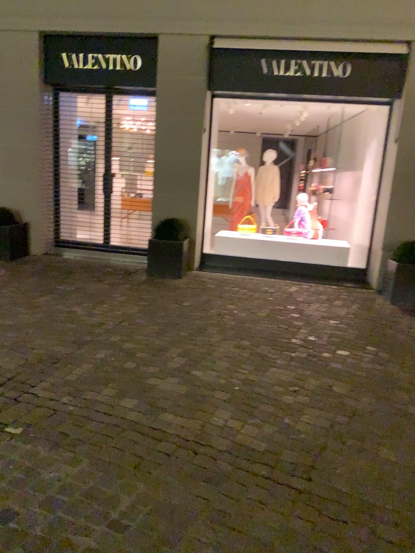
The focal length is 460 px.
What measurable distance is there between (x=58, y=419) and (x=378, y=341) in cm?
283

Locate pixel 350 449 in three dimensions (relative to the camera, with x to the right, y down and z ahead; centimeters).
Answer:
(78, 97, 250)

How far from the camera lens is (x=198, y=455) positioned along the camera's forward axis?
2.35m

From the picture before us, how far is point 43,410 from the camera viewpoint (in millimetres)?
2682

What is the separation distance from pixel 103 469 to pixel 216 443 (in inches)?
24.3

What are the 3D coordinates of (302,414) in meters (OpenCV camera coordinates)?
(0.59, 0.89, 2.83)

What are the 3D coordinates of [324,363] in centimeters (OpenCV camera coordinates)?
(92, 73, 361)

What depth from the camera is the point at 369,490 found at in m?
2.17

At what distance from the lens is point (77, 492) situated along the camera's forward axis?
200cm

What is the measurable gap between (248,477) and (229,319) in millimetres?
2320

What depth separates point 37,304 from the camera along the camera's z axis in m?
4.56

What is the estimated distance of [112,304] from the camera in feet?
15.4

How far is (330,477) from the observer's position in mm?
2254

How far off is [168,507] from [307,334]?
253 cm

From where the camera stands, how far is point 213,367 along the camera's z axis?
341 cm

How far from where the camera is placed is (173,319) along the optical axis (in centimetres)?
437

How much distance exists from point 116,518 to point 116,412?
888 mm

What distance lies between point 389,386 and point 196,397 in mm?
1387
